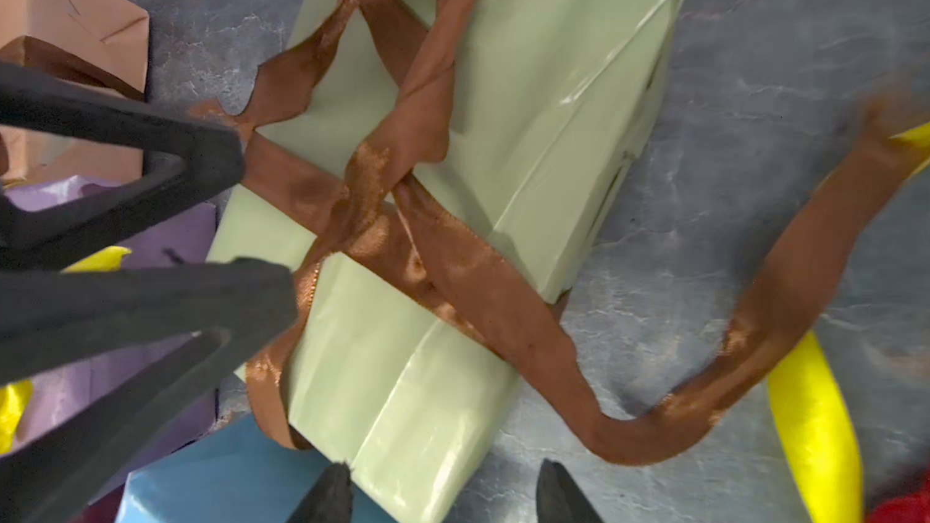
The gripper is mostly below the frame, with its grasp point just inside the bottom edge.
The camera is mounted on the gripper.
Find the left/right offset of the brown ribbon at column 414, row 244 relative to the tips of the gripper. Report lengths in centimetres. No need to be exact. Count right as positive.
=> -1
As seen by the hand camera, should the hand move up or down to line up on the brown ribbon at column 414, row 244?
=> up
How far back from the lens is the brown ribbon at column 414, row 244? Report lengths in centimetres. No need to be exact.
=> 13
